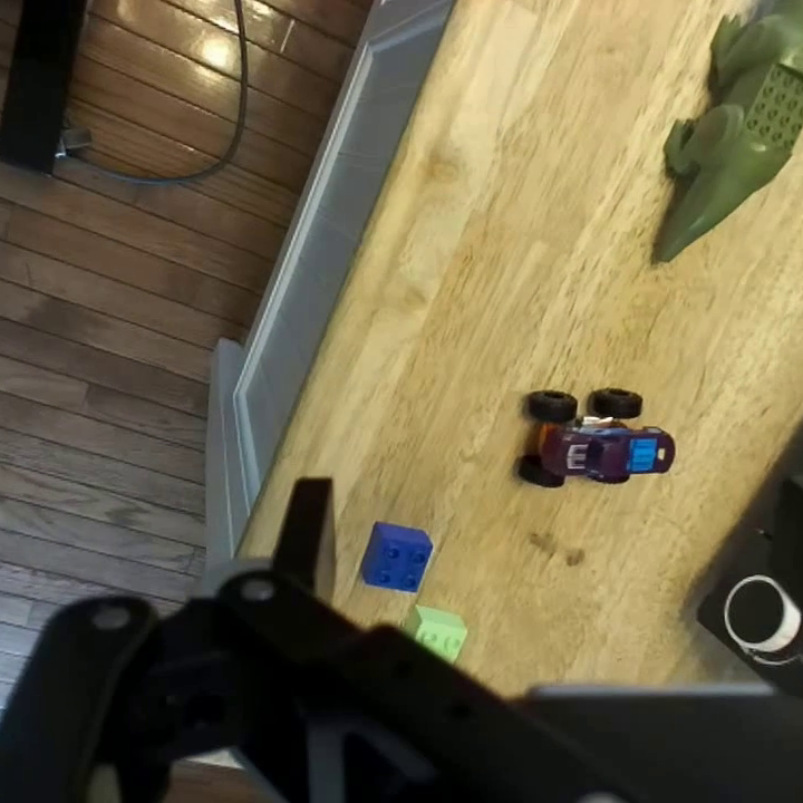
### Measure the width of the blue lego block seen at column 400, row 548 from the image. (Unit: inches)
The true width of the blue lego block seen at column 400, row 548 is 1.4 inches.

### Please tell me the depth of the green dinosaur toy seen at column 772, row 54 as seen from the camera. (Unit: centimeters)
Seen from the camera, the green dinosaur toy seen at column 772, row 54 lies at a depth of 39.6 centimeters.

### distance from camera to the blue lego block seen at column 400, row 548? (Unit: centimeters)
The depth of the blue lego block seen at column 400, row 548 is 46.5 centimeters.

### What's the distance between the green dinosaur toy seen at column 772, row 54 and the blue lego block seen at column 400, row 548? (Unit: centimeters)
The estimated distance from the blue lego block seen at column 400, row 548 to the green dinosaur toy seen at column 772, row 54 is 31.7 centimeters.

